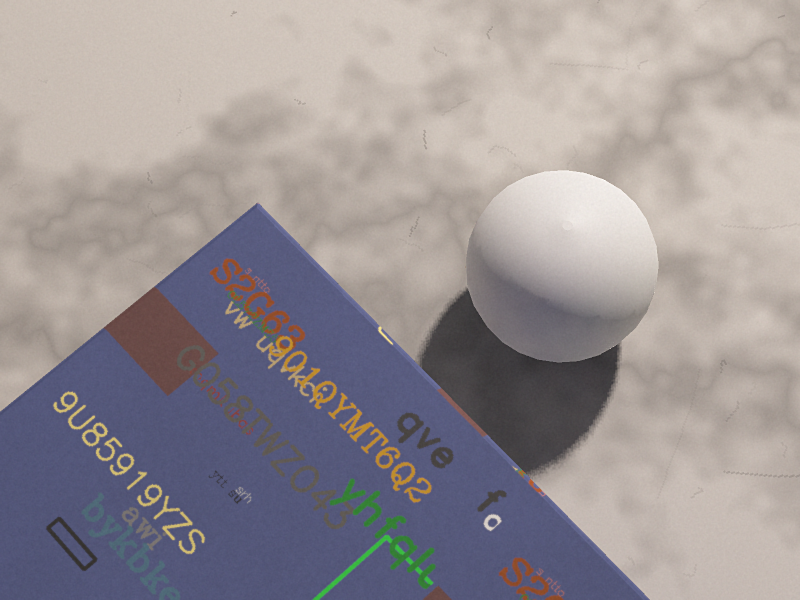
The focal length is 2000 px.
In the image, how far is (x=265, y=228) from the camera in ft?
0.851

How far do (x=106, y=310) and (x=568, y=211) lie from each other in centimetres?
11.4

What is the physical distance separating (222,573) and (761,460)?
233 millimetres

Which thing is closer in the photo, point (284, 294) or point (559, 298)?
point (284, 294)

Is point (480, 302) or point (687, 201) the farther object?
point (687, 201)

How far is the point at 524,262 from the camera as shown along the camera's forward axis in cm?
42.8

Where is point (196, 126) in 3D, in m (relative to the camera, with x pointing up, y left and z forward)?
(0.042, 0.049, 0.486)

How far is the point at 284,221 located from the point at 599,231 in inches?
3.35

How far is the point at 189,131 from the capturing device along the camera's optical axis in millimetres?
485

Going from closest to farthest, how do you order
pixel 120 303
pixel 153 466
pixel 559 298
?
pixel 153 466
pixel 559 298
pixel 120 303

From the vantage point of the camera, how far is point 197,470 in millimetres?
247

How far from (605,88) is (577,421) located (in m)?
0.086

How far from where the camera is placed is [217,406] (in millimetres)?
250

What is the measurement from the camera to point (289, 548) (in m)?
0.243

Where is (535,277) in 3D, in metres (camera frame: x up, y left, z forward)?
(0.005, -0.029, 0.427)

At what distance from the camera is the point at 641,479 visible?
450 millimetres

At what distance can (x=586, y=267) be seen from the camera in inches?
16.76
